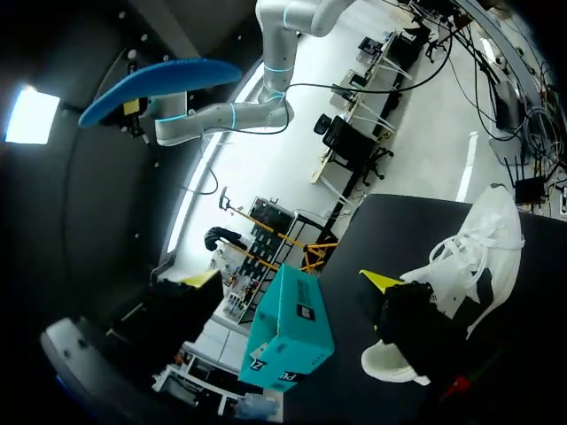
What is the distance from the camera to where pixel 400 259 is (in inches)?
13.34

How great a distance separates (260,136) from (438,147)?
271.6 cm

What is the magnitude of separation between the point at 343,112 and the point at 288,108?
295.7 centimetres

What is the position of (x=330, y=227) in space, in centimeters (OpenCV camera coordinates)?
(77.7, 33.7, 329.0)

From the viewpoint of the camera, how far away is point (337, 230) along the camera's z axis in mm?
2977

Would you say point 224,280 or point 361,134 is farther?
point 224,280

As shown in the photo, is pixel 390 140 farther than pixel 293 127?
No

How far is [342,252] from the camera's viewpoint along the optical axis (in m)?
0.645

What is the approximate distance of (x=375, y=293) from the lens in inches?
3.15

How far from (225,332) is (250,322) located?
60.0 cm

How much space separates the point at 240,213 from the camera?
8.081 ft

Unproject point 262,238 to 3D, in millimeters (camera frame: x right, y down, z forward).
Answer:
(-397, 481, 2928)

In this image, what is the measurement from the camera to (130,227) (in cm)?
253.6

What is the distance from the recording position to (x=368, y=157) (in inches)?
90.18

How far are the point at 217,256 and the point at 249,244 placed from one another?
103.7 centimetres

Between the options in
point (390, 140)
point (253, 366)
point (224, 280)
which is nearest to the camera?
point (253, 366)

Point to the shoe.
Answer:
[469,257]

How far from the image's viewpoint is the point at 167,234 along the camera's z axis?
3113 mm
